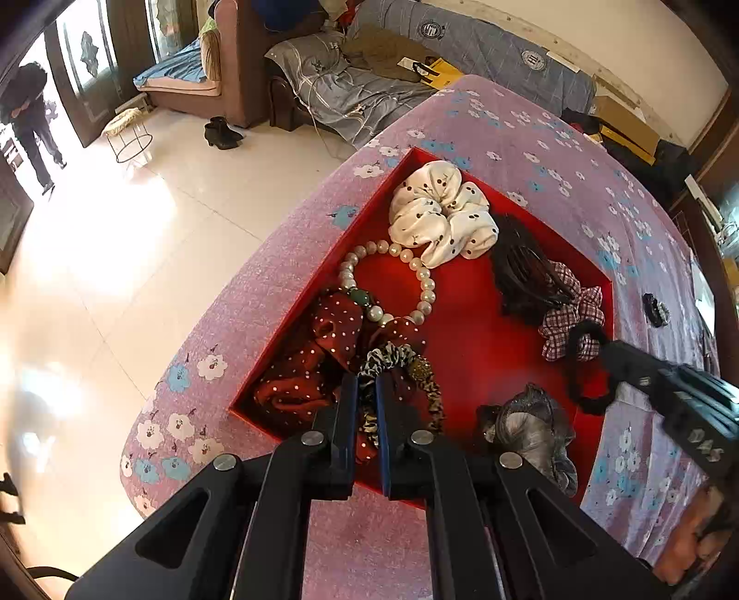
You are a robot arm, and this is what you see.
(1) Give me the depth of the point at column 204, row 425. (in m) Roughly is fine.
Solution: 0.14 m
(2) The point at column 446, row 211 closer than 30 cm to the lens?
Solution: yes
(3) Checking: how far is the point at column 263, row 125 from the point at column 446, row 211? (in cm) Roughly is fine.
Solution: 180 cm
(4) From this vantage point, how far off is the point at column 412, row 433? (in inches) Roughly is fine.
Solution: 3 in
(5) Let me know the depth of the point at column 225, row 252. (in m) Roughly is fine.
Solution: 1.06 m
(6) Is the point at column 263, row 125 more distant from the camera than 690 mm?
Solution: yes
